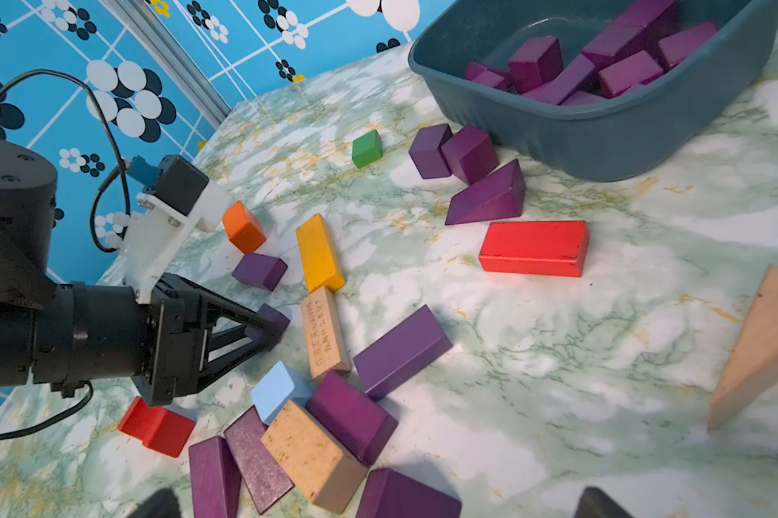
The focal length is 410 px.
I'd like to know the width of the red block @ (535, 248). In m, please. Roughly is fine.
The red block @ (535, 248) is approximately 0.03 meters in width.
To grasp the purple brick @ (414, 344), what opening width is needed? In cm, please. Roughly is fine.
The true width of the purple brick @ (414, 344) is 3 centimeters.
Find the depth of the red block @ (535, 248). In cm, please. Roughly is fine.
The red block @ (535, 248) sits 24 centimeters from the camera.
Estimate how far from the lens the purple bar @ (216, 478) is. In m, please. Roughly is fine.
Along the camera's viewing axis, the purple bar @ (216, 478) is 0.26 meters out.
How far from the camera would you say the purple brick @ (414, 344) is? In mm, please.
Relative to the camera, the purple brick @ (414, 344) sits at a depth of 250 millimeters.
